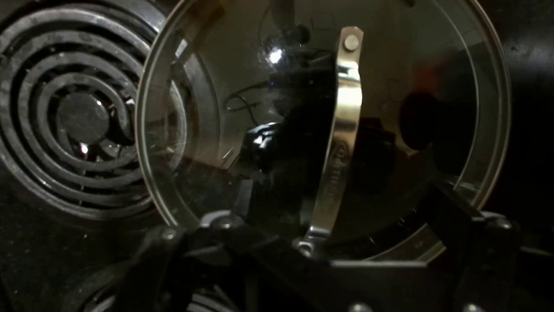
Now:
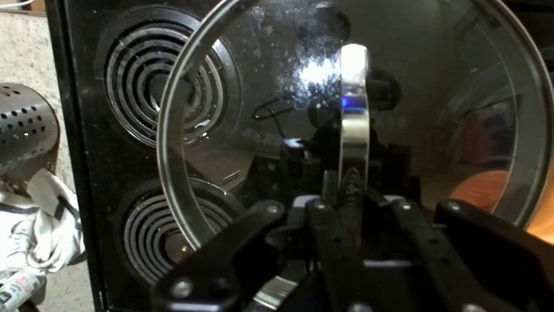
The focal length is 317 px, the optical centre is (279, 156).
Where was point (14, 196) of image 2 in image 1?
out of view
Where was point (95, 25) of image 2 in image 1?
out of view
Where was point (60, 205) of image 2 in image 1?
out of view
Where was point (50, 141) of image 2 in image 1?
out of view
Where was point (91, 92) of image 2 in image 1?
out of view
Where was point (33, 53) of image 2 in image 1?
out of view
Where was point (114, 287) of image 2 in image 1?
out of view
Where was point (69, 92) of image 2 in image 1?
out of view
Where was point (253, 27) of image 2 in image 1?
out of view
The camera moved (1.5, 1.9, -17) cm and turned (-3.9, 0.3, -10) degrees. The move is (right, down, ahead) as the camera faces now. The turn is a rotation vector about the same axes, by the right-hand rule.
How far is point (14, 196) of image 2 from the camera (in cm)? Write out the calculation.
Same point in image 1: out of view, so can't triangulate
Estimated depth ≈ 52.2 cm
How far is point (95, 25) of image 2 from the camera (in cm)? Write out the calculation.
Same point in image 1: out of view, so can't triangulate
Estimated depth ≈ 37.6 cm
